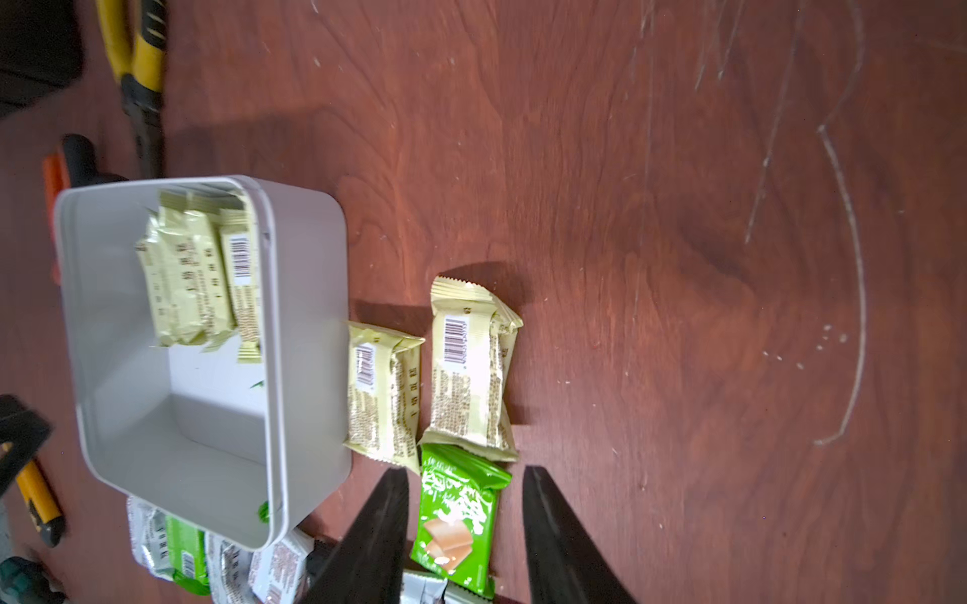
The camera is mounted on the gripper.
> Determine whether the pale yellow packet at pixel (384, 351) is within 20 cm of the end-effector fingertips.
yep
> The white box at pixel (206, 445) sits on which side of the fingers, left or right?
left
> side-to-side offset of the green packet at pixel (465, 483) from fingertips
left 0.4 cm
> Distance from the jaw tips to the green packet at pixel (465, 483) along the approach axis?
~5.5 cm
> Question for the scene: gripper goes 20 cm ahead in its facing direction — is the white box at pixel (206, 445) still beyond it?
nope
